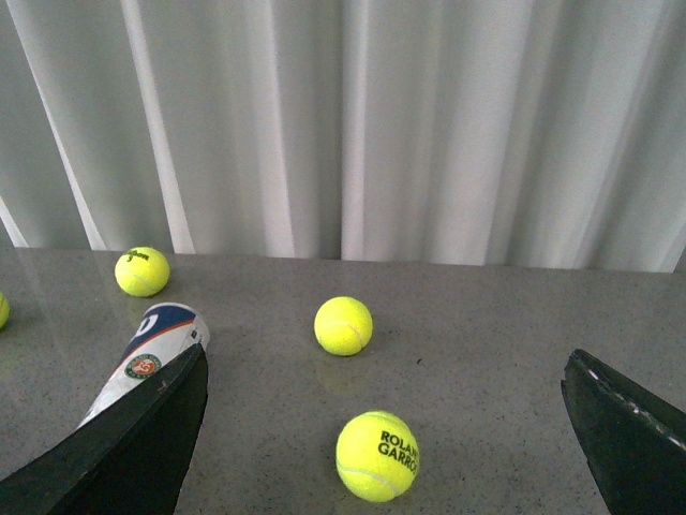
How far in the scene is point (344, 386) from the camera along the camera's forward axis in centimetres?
45.8

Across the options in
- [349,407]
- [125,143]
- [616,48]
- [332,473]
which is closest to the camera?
[332,473]

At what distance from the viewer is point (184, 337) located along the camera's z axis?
43.8 centimetres

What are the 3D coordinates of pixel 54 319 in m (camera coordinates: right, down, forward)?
(-0.384, 0.075, 0.562)

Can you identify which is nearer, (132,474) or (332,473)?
(132,474)

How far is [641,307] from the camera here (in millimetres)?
593

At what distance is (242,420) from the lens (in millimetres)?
420

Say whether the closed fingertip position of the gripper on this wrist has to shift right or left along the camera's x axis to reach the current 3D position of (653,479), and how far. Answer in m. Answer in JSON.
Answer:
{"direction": "right", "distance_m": 0.047}

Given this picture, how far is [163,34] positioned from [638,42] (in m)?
0.579

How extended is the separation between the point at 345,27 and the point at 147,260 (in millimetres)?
403

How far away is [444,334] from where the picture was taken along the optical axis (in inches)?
21.19

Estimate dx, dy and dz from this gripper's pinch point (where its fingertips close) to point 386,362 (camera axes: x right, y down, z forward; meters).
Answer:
(0.042, 0.092, 0.392)

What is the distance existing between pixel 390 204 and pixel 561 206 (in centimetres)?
25.8

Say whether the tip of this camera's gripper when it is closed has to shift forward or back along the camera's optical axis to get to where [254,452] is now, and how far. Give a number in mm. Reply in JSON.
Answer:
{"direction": "forward", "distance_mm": 288}

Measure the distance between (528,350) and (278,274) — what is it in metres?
0.369

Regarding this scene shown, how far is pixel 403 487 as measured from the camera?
323mm

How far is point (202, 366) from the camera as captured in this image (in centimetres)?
9.7

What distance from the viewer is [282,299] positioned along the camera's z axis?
60.0 centimetres

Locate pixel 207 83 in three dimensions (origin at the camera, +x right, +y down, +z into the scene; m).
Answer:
(-0.187, -0.246, 0.582)

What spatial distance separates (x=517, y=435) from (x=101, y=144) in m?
0.666

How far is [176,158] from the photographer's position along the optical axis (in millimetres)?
614

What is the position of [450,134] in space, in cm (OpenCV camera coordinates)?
(15.1, -18.0, 60.0)

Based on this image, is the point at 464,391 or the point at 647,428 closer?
the point at 647,428

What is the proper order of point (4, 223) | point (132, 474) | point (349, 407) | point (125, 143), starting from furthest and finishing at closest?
1. point (4, 223)
2. point (125, 143)
3. point (349, 407)
4. point (132, 474)

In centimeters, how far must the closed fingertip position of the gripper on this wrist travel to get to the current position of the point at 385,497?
27.2

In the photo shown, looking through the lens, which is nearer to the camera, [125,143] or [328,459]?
[328,459]

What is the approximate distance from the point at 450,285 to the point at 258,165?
0.338m
